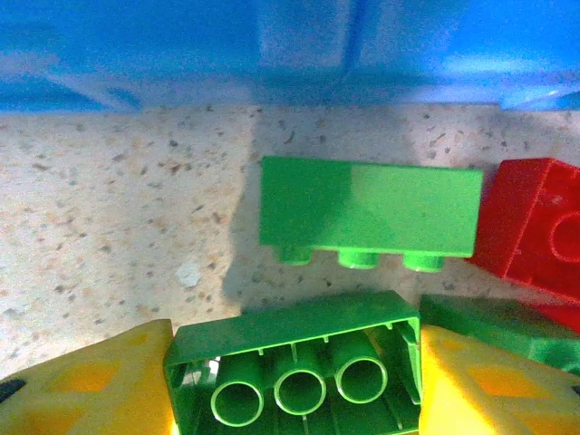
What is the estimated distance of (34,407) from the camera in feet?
0.19

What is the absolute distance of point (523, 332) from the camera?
0.286 ft

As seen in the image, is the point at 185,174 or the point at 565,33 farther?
the point at 185,174

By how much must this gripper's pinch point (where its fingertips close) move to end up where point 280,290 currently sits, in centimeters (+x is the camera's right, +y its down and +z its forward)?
(-0.4, -1.1, 1.7)

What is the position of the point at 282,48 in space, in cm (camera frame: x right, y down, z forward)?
(-0.1, -2.2, 4.5)

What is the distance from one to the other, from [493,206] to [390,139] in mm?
35

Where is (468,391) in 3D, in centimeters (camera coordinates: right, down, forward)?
(3.1, 3.0, 6.0)

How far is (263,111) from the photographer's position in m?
0.10

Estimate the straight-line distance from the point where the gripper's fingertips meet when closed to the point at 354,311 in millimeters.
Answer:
19

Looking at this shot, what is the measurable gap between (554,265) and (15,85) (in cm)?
12.5

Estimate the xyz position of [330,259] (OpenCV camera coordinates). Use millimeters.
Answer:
(12, 13, 109)

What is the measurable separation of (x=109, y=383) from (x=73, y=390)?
14 millimetres

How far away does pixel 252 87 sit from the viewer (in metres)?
0.06

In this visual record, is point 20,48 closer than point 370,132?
Yes

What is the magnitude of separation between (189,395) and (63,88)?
0.08 m

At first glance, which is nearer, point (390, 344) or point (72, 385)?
point (72, 385)

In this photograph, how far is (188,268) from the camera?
0.11 metres

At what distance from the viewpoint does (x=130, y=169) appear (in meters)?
0.10

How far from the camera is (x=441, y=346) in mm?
77

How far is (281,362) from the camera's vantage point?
0.292 feet

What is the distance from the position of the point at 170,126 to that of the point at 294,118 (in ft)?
0.12

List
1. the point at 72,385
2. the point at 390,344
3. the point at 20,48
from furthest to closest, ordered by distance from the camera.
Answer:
the point at 390,344, the point at 72,385, the point at 20,48

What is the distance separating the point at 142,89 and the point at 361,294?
0.261ft

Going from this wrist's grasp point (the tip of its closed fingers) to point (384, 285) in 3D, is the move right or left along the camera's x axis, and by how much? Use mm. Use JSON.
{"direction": "right", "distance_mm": 28}

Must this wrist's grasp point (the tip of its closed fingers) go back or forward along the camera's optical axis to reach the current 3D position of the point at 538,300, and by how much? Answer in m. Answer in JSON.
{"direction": "forward", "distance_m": 0.019}

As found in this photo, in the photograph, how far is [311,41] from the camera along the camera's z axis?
44mm

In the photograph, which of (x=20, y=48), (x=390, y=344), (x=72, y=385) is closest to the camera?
(x=20, y=48)
